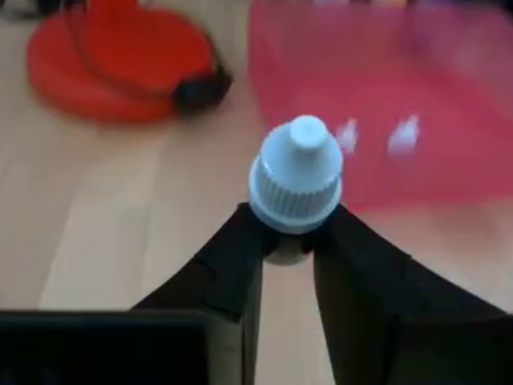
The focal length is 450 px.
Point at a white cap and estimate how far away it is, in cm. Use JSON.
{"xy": [297, 164], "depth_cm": 7.7}
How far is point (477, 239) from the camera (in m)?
0.297
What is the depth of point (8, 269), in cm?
23.0
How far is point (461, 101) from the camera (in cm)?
42.1
